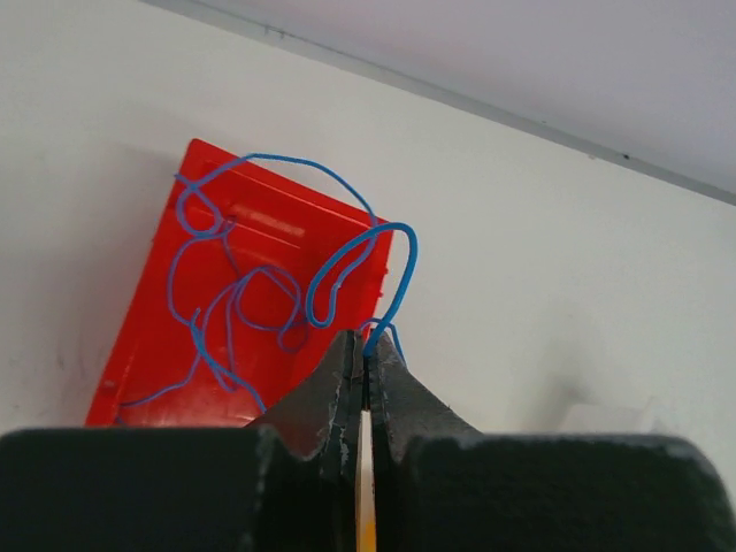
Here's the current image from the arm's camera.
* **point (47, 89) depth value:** 289 mm.
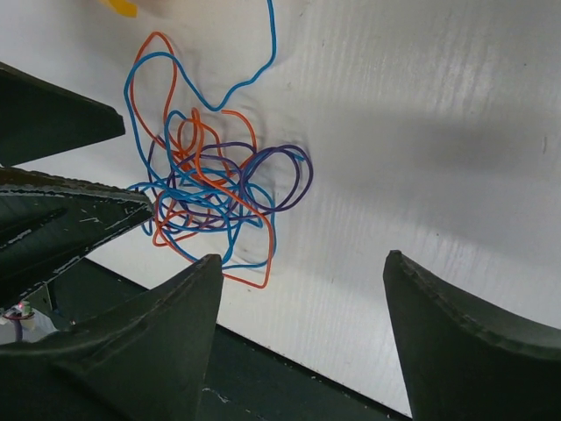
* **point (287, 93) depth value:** 191 mm.
